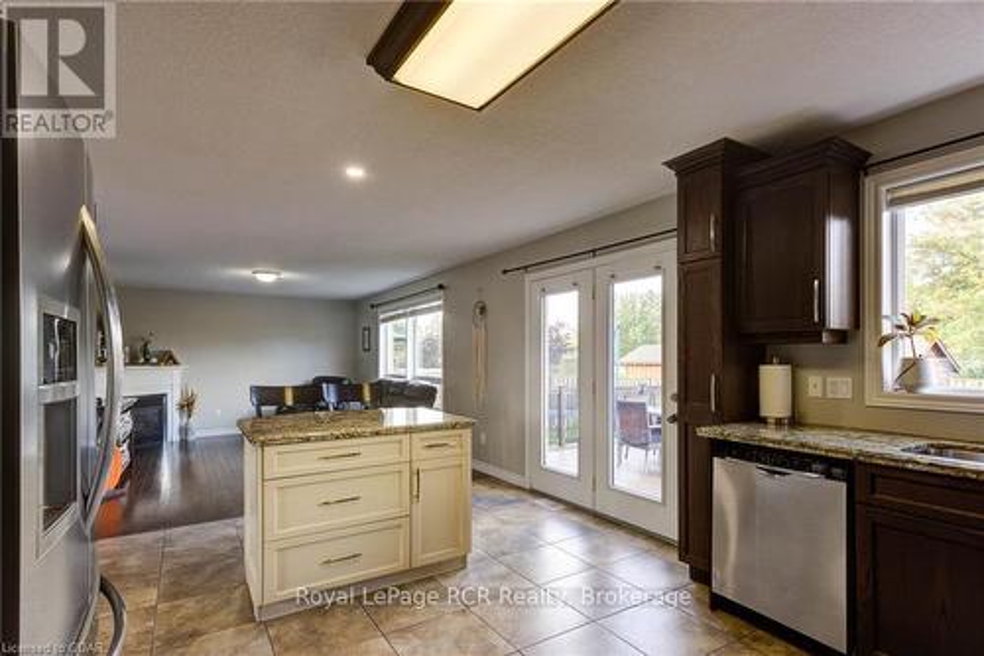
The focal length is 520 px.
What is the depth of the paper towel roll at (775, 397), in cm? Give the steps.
Edge pixels: (775, 362), (776, 424)
Real size ≈ 31.6 cm
Size in the image = √((776 - 775)² + (424 - 362)²) = 62 px
Distance = focal length · real size / size in the image = 520 · 31.6 / 62 = 265.0 cm
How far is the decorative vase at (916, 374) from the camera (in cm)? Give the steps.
Edge pixels: (894, 380), (934, 380)
Real size ≈ 18.0 cm
Size in the image = 934 - 894 = 40 px
Distance = focal length · real size / size in the image = 520 · 18.0 / 40 = 234.0 cm
